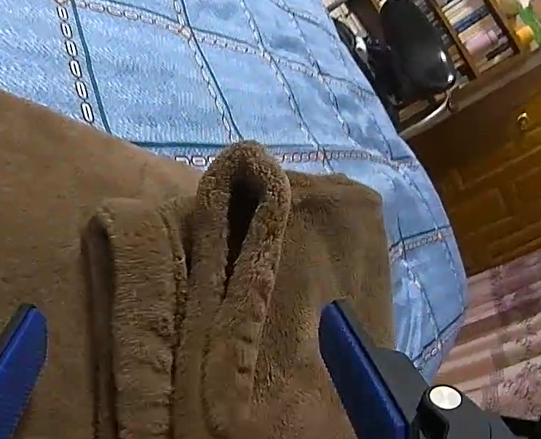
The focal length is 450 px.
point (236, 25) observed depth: 17.4 inches
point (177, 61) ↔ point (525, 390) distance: 52.5 inches
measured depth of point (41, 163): 6.1 inches
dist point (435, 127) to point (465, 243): 24.6 inches
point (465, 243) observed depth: 89.0 inches
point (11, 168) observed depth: 5.6 inches
